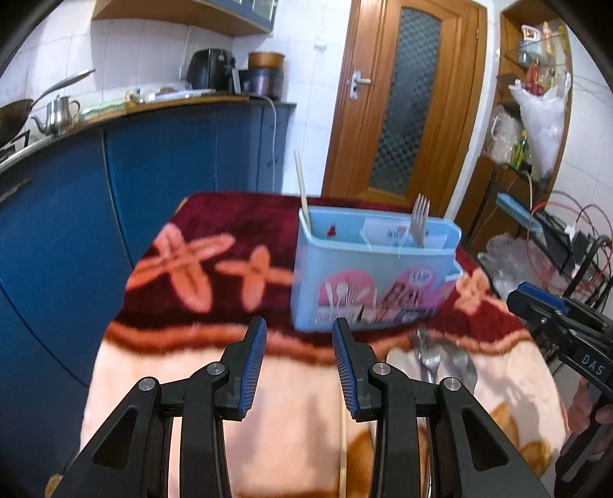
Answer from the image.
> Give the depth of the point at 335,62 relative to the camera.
111.2 centimetres
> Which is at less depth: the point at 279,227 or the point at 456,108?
the point at 279,227
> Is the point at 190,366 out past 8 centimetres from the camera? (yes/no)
yes
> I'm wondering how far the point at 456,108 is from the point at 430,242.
136.1 centimetres
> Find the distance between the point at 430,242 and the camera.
26.3 centimetres
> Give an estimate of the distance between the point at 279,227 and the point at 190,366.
25.6 centimetres
